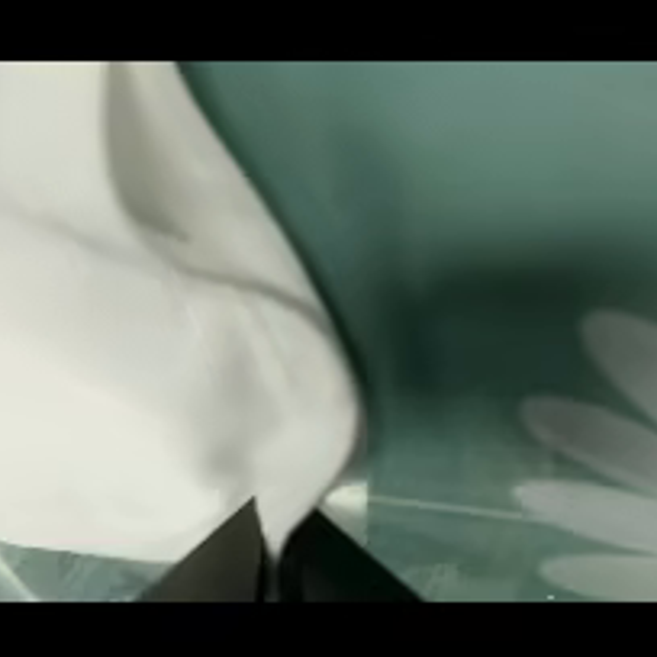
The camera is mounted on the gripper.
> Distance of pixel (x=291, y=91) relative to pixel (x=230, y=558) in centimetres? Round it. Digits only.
9
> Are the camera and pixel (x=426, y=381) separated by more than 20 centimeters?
No.
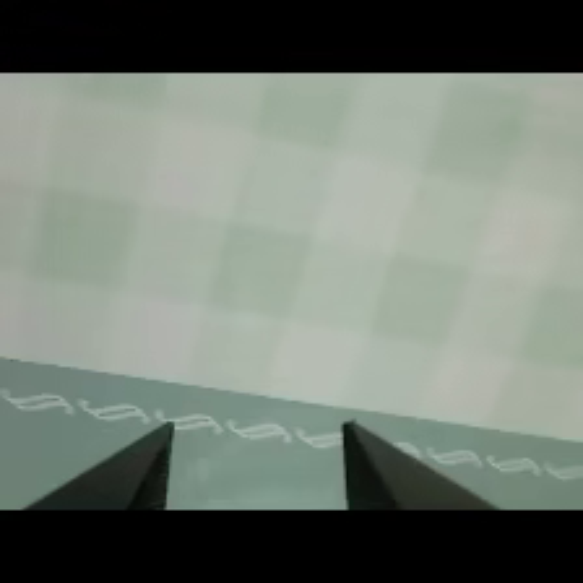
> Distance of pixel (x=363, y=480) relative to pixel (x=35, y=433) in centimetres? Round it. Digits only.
18
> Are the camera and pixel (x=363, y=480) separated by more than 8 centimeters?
Yes.
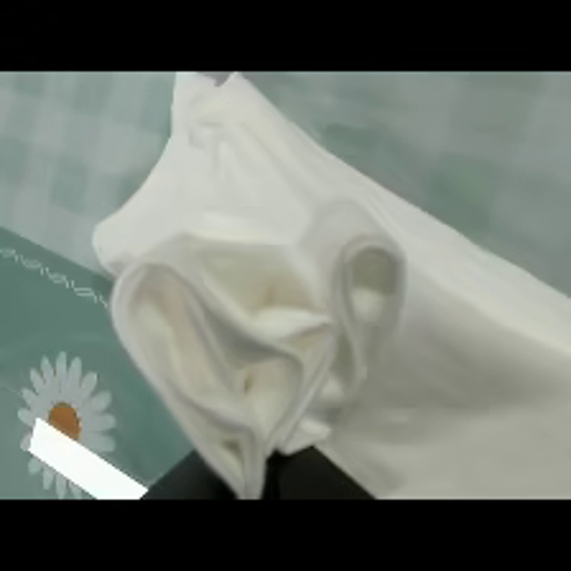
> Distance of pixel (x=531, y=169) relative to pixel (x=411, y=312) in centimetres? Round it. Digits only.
10
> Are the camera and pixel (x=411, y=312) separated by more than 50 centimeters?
No.
